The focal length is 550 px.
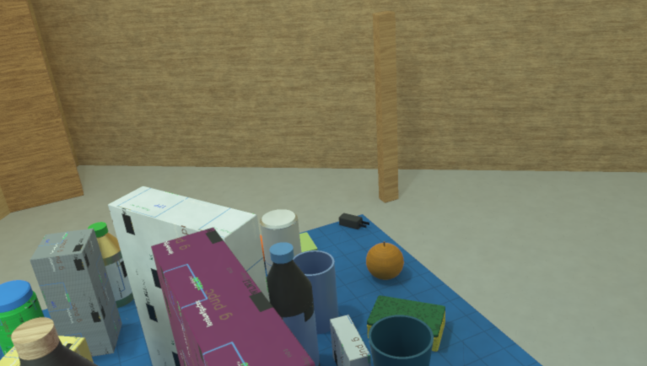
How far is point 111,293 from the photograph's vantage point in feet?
2.866

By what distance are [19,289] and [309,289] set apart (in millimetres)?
425

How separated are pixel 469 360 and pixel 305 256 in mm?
284

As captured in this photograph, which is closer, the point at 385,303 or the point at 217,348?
the point at 217,348

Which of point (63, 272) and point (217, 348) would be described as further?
point (63, 272)

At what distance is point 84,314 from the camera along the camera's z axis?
80.7 cm

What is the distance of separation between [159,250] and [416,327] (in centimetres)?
37.7

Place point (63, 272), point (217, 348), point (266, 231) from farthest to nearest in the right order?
point (266, 231) > point (63, 272) > point (217, 348)

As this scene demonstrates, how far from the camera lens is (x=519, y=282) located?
241.9cm

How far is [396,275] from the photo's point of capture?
0.947 metres

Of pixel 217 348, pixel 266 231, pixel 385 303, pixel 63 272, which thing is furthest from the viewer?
pixel 266 231

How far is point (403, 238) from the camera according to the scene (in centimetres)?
282.5

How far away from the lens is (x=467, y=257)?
2624 millimetres

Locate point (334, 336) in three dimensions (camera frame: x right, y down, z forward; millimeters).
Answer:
(15, 213, 762)

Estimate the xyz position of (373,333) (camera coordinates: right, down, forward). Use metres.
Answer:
(0.063, 0.189, 0.688)

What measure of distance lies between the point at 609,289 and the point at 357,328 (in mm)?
1890

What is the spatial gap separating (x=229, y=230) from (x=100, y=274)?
34.1cm

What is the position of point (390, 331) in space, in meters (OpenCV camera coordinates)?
(0.086, 0.192, 0.710)

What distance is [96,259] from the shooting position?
82.2 cm

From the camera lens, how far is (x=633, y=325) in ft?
6.972

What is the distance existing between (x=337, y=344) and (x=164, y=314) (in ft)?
0.777

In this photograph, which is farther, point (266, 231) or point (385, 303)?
point (266, 231)

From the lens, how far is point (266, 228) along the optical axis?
92.4 centimetres
